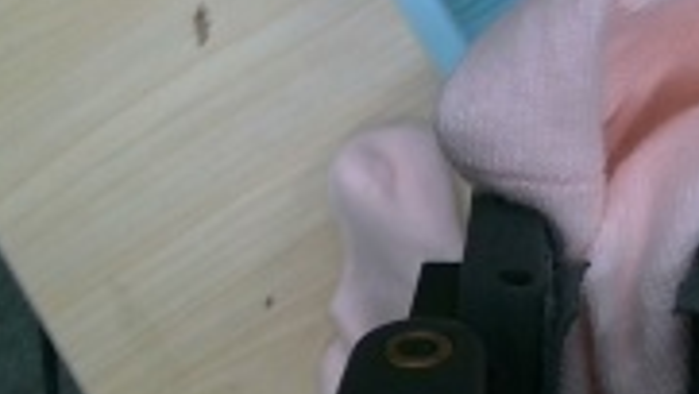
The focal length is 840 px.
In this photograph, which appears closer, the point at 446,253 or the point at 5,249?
the point at 446,253

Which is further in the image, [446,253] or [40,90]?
[40,90]

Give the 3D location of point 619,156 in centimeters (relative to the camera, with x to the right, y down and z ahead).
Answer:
(3.2, -0.5, 9.7)

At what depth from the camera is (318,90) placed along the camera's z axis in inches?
12.86

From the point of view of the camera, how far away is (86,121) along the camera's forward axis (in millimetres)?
348

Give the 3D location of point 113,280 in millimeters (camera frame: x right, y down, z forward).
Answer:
(-86, 31, 342)

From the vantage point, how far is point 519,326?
3.10 inches

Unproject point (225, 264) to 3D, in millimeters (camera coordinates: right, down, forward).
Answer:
(-44, 25, 331)

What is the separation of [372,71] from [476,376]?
26.0 centimetres

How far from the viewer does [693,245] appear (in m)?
0.086

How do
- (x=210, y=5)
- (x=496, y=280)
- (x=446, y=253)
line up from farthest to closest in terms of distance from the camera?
(x=210, y=5) → (x=446, y=253) → (x=496, y=280)

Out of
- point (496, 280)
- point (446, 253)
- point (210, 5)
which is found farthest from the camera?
point (210, 5)

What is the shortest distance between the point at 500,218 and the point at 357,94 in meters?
0.235

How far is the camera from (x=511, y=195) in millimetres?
94

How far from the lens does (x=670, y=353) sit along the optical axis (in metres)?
0.086

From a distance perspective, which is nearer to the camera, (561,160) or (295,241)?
(561,160)

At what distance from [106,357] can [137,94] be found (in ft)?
0.327

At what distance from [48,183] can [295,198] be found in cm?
9.6

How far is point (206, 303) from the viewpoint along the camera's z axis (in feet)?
1.090

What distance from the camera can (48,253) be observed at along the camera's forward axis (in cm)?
34.9

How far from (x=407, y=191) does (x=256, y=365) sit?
0.085 metres

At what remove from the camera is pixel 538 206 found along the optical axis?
93 mm

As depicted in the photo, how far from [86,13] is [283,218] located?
11.2 cm
